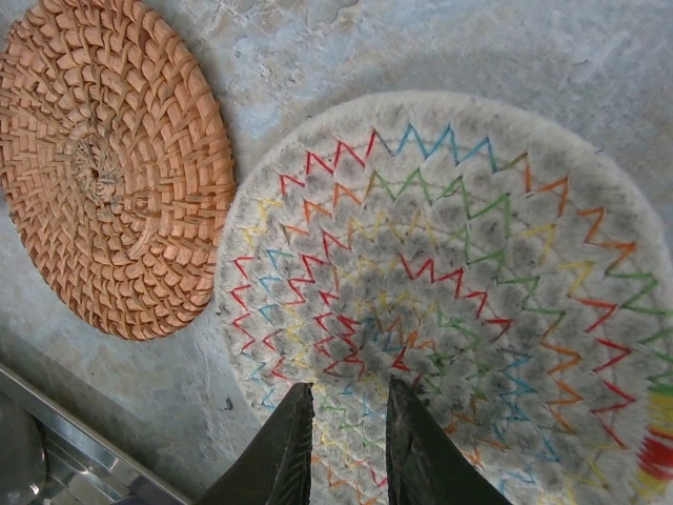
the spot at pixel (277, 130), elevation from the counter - 0.0 cm
